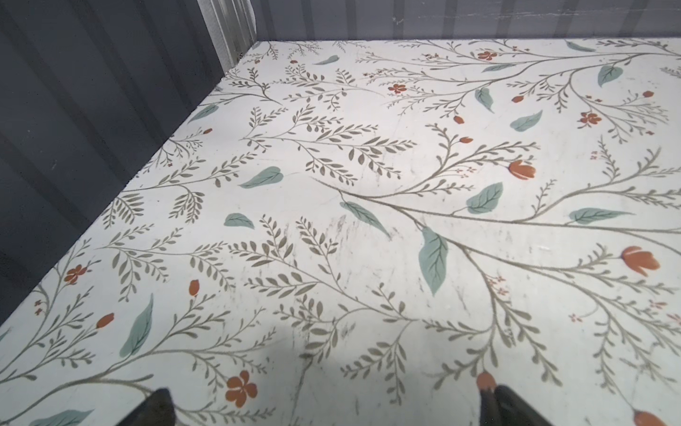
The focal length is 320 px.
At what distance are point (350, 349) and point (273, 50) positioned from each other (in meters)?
0.331

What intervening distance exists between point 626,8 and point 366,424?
1.385 ft

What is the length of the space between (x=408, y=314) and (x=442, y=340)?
18 mm

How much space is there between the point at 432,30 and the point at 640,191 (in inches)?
10.87

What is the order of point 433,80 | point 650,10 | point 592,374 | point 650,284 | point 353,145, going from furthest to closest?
point 650,10 > point 433,80 > point 353,145 > point 650,284 > point 592,374

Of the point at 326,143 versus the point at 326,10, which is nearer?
the point at 326,143

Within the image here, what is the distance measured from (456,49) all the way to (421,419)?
0.306m

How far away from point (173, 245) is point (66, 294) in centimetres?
6.5

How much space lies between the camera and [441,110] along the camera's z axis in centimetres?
26.0

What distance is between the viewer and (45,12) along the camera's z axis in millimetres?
231

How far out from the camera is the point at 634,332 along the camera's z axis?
0.141 m

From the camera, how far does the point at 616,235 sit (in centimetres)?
17.2

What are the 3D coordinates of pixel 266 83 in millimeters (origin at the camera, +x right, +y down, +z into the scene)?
(-76, -122, 324)

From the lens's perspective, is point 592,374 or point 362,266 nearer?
point 592,374

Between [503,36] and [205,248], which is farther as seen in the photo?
[503,36]

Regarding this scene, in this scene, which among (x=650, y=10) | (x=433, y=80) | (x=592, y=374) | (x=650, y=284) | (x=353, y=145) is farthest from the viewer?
(x=650, y=10)

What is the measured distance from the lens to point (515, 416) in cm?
7.9

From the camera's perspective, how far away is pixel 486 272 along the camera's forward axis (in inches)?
6.57

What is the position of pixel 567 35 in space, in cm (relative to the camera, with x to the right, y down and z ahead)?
(23.8, -17.4, 34.8)

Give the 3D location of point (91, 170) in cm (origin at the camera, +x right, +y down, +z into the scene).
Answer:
(-21.8, -3.4, 27.2)

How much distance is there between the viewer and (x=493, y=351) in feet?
0.466

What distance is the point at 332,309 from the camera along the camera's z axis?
6.39 inches

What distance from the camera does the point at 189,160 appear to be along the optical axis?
0.257 meters
